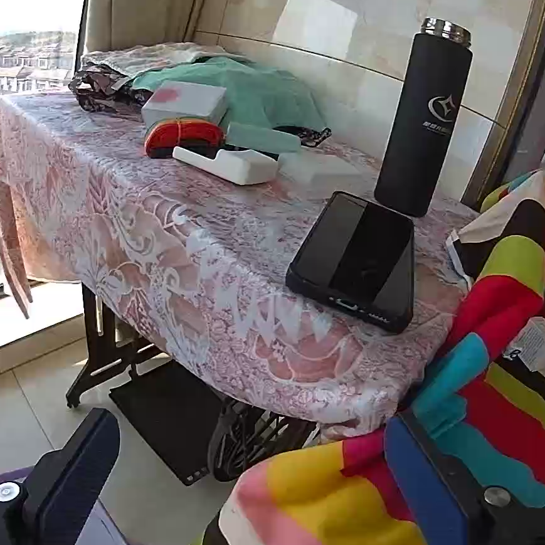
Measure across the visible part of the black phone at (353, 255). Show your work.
True size ≈ 7.8 cm
Edges: (306, 235), (413, 281)
Apparent size = sqrt((413 - 306)^2 + (281 - 235)^2) = 116 px
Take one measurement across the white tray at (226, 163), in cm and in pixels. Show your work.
True size ≈ 7.9 cm
Edges: (190, 165), (278, 169)
Apparent size = sqrt((278 - 190)^2 + (169 - 165)^2) = 88 px
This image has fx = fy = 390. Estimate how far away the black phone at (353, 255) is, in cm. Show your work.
Distance = focal length * true size / apparent size = 390 * 7.8 / 116 = 26.2 cm
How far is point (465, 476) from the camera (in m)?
0.076
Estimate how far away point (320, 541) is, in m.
0.169
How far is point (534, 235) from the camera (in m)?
0.227
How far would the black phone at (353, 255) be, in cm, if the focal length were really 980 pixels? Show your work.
Distance = focal length * true size / apparent size = 980 * 7.8 / 116 = 65.9 cm
